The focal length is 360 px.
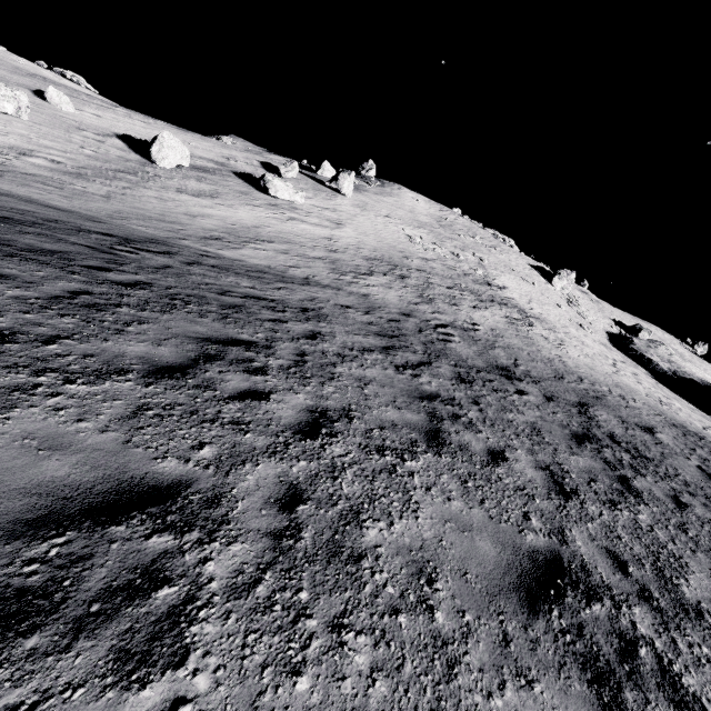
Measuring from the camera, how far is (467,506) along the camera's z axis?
439 centimetres

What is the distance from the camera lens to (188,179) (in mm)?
23719

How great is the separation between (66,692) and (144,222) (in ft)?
55.2

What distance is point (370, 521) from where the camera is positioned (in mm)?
3572

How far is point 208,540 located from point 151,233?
47.9 ft

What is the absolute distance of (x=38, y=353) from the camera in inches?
169

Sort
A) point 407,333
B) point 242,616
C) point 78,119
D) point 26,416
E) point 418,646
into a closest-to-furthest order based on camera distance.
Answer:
point 242,616 < point 418,646 < point 26,416 < point 407,333 < point 78,119

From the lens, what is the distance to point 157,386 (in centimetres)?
451

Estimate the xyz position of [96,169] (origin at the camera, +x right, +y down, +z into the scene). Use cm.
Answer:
(-1410, -1012, 1933)

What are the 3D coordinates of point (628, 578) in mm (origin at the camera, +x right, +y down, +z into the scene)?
(3183, 2599, 4148)

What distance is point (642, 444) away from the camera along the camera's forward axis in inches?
380

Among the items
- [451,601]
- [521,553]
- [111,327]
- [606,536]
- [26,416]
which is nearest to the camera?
[451,601]

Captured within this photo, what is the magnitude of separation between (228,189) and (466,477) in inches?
1043

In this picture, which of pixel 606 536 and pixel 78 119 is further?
pixel 78 119

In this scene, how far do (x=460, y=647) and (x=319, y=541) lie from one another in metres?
1.32

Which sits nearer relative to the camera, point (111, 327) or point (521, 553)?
point (521, 553)

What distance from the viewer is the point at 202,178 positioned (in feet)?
82.4

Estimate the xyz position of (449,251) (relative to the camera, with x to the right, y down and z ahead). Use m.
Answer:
(10.20, -11.29, 38.62)

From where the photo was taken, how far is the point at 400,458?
488cm

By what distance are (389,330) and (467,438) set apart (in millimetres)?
6391

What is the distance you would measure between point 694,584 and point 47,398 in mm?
7887

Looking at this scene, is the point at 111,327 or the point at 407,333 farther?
the point at 407,333

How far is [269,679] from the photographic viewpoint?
2.09m
